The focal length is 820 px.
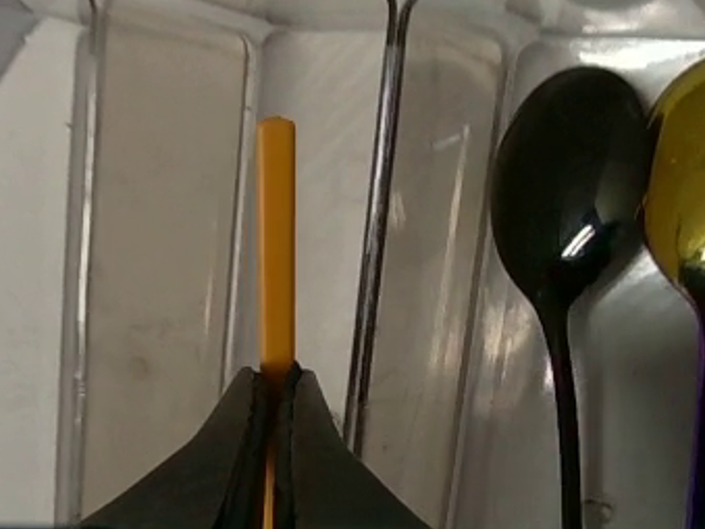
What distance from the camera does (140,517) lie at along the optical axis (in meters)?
0.080

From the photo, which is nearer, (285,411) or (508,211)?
(285,411)

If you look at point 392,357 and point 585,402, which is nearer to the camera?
point 585,402

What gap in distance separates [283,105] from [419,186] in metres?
0.050

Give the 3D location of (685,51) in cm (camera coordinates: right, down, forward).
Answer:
(7.3, -4.6, 18.2)

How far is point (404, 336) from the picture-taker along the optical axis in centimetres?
22.1

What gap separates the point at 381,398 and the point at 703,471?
8.3 centimetres

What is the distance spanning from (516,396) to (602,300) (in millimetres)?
32

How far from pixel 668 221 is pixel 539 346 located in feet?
0.151

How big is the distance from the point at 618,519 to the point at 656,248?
0.068 m

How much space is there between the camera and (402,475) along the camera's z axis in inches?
8.84

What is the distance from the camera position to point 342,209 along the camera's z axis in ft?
0.754

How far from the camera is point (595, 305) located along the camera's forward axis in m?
0.196

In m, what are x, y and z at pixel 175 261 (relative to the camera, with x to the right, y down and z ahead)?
(-0.056, -0.001, 0.256)

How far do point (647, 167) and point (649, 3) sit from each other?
0.036 m

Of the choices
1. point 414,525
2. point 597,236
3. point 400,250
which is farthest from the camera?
point 400,250

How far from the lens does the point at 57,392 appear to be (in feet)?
0.963

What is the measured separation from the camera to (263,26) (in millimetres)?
236

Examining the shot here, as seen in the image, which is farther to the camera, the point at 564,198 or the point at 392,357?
the point at 392,357

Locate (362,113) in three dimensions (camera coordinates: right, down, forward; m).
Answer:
(0.003, -0.041, 0.224)

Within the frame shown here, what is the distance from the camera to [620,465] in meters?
0.195

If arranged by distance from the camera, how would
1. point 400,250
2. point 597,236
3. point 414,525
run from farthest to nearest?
point 400,250 > point 597,236 > point 414,525

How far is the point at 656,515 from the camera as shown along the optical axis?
192 millimetres
